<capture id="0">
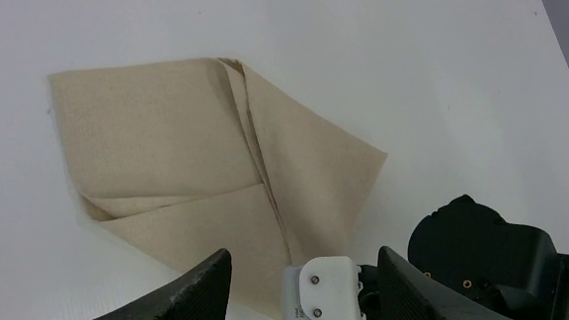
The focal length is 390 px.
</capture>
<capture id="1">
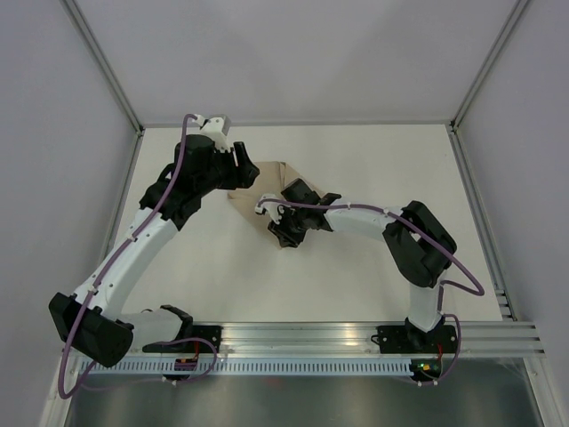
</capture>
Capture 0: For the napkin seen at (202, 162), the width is 24 centimeters.
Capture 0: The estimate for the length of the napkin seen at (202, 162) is 36 centimeters.
